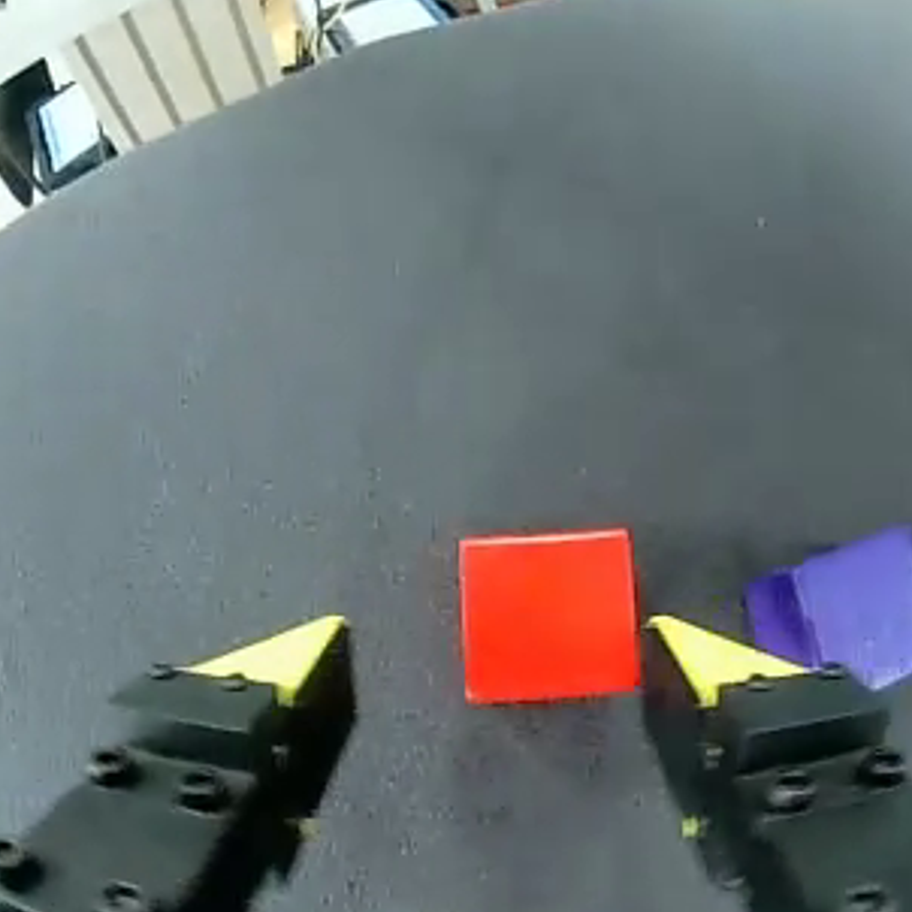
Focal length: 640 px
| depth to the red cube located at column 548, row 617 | 0.106m. |
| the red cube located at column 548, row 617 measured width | 0.031m. |
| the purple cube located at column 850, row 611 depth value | 0.106m. |
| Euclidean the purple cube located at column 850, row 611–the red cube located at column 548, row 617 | 0.059m. |
